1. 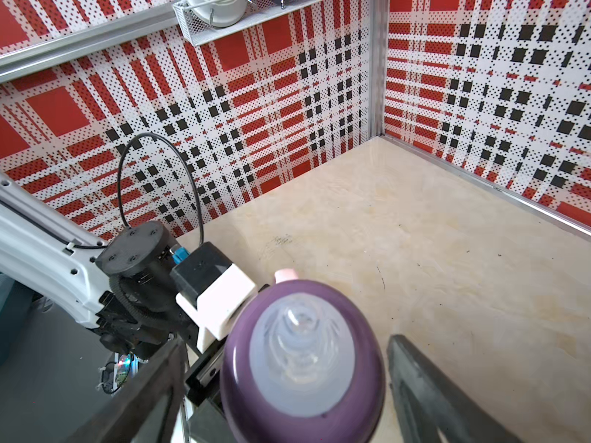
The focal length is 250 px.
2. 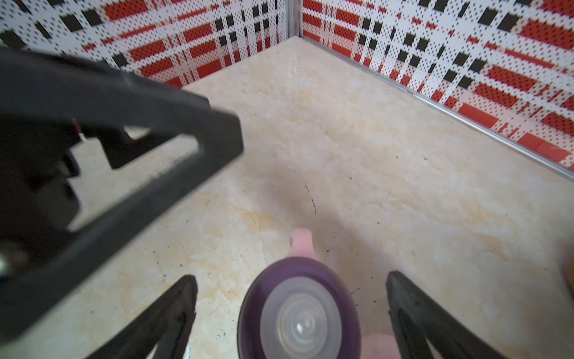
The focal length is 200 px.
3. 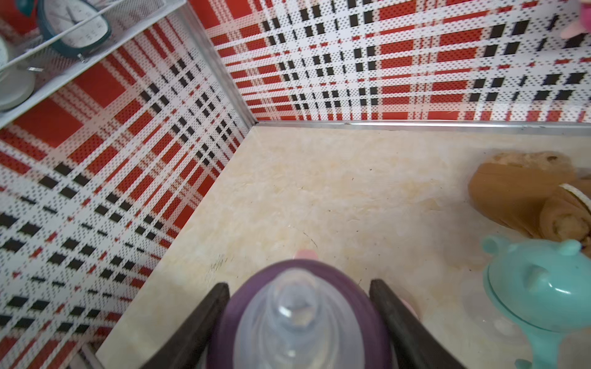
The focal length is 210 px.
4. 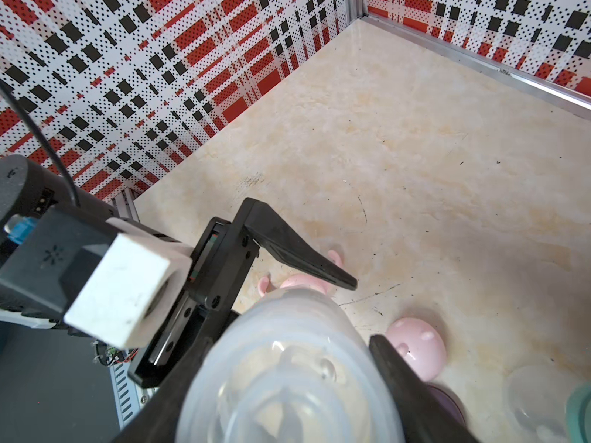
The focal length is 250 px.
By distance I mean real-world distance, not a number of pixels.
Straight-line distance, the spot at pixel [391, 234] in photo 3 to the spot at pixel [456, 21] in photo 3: 39.3 centimetres.
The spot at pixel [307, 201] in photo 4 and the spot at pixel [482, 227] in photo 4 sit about 26.6 centimetres from each other.
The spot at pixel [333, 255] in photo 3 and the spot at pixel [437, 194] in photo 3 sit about 24.1 centimetres from each other.
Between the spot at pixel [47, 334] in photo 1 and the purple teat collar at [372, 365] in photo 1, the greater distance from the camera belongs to the spot at pixel [47, 334] in photo 1.
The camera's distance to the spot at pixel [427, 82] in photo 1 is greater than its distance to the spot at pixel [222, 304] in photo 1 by 49.9 centimetres.
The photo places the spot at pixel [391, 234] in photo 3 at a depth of 40.4 centimetres.
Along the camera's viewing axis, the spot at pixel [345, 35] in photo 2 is 53.8 centimetres out.
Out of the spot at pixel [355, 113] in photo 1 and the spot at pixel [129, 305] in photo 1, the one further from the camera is the spot at pixel [355, 113] in photo 1.
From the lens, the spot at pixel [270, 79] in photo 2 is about 47.1 centimetres away.
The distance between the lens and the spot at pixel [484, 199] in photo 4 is 37.9 centimetres.
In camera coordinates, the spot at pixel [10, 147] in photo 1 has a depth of 44.4 centimetres.
